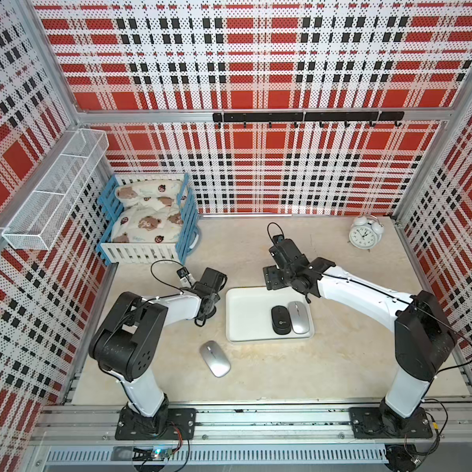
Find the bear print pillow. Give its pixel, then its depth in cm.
(165, 193), 109.5 cm
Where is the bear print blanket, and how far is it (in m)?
(133, 223), 1.088 m
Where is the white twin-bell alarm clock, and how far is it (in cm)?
(365, 233), 106.5 cm
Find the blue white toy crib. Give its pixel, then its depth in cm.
(143, 218), 109.1 cm
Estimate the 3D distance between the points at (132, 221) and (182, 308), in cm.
60.5
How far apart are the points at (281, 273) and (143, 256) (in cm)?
54.9
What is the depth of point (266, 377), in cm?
83.3
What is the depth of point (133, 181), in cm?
112.4
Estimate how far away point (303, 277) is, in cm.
64.0
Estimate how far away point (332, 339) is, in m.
0.901
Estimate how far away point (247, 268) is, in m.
1.096
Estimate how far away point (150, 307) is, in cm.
53.4
